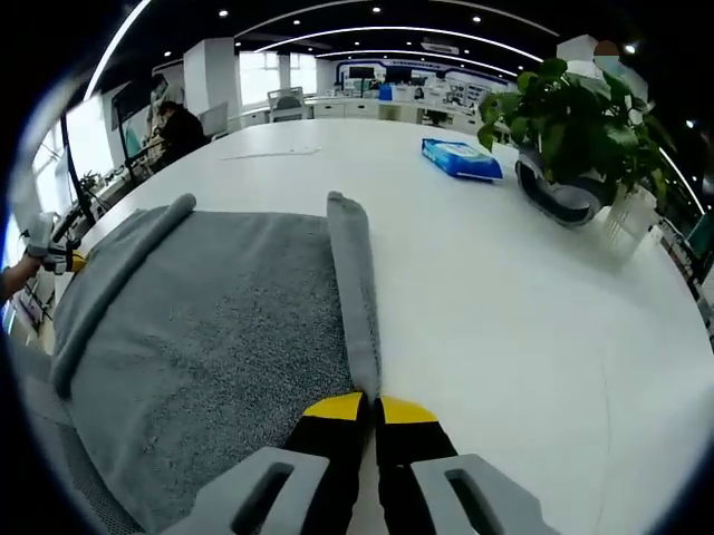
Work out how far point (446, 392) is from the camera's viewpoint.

12.1 centimetres.

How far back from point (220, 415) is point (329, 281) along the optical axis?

6.7 centimetres.

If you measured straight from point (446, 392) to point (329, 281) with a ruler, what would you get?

10.5 centimetres.

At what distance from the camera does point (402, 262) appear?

19.7 centimetres.

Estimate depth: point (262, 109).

210.6 centimetres.

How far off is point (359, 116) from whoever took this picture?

206.6 centimetres.

